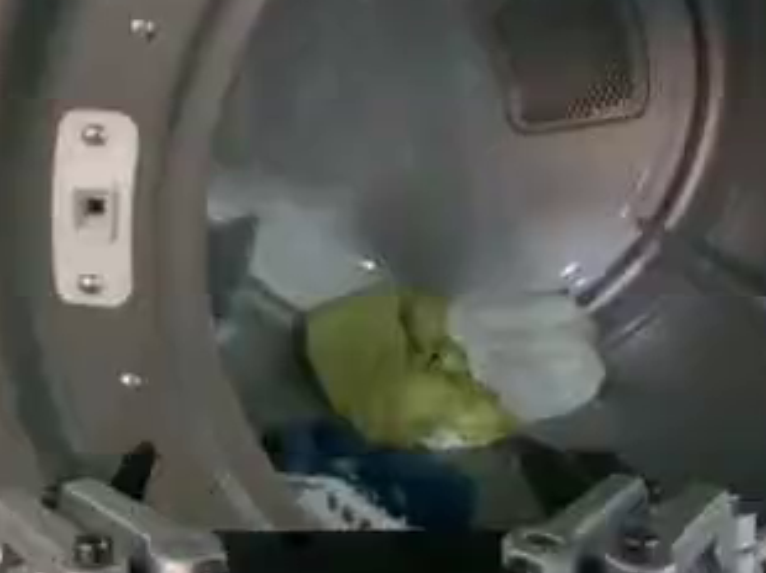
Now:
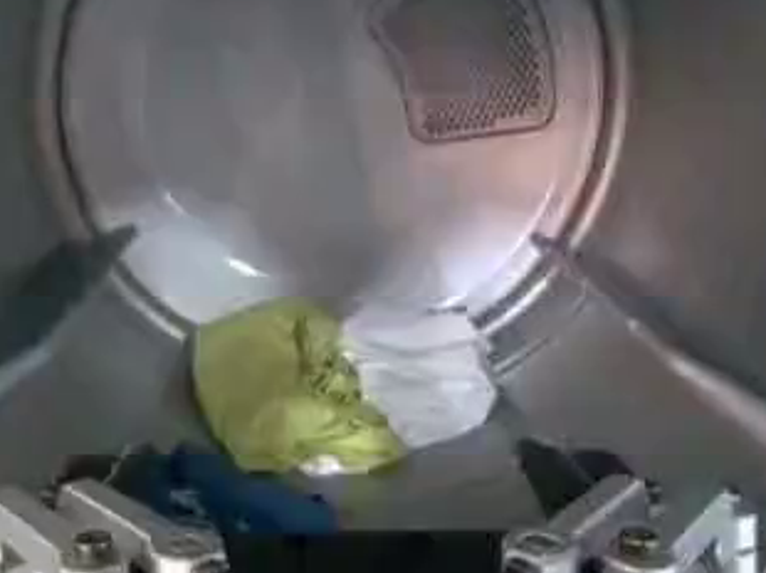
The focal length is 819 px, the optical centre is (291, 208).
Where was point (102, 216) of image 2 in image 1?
[209, 209]
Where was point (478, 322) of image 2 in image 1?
[581, 302]
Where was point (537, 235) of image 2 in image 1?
[632, 219]
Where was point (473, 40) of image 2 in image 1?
[570, 36]
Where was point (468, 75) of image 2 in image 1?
[565, 69]
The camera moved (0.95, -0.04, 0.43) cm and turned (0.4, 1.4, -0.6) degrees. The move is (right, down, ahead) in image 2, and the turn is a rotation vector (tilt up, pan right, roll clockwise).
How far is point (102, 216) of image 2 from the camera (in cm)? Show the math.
Match in image 1: (209, 209)
Lens distortion: small
Without the rotation = (209, 209) rotated by (-0.4, -1.4, 0.6) degrees = (189, 214)
Shift in x = 189 - 102 = 87 px
Pixels from centre = 189 - 291 = -102 px
Depth = (focal length · move right - pixels from centre · move ahead) / shift = (819 · 0.95 - (-102) · 0.43) / 87 = (778.05 - (-43.86)) / 87 = 821.91 / 87 = 9.4 cm
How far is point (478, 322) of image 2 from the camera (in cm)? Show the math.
Match in image 1: (581, 302)
Lens distortion: small
Without the rotation = (581, 302) rotated by (-0.4, -1.4, 0.6) degrees = (558, 310)
Shift in x = 558 - 478 = 80 px
Pixels from centre = 558 - 291 = 267 px
Depth = (focal length · move right - pixels from centre · move ahead) / shift = (819 · 0.95 - 267 · 0.43) / 80 = (778.05 - 114.81) / 80 = 663.24 / 80 = 8.3 cm
